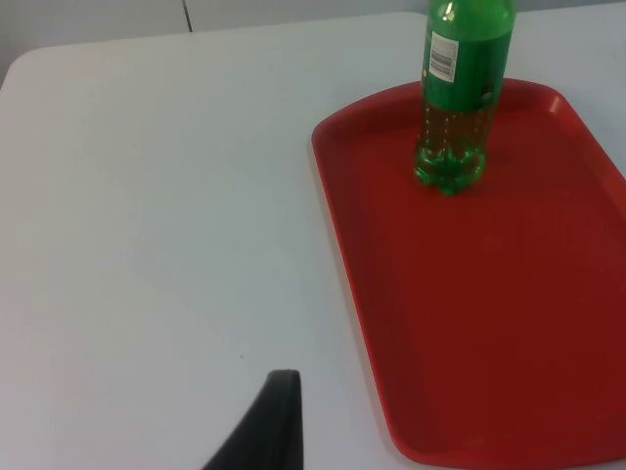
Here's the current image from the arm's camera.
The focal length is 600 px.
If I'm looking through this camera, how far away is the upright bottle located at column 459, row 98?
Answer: 45.3 centimeters.
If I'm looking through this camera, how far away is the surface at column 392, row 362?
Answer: 43.1 centimeters.
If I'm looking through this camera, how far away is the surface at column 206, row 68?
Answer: 68.2 centimeters.
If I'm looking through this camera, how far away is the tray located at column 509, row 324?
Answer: 45.0 centimeters.
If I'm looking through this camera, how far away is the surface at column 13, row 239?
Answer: 52.5 centimeters.
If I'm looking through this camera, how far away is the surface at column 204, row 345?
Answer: 45.0 centimeters.
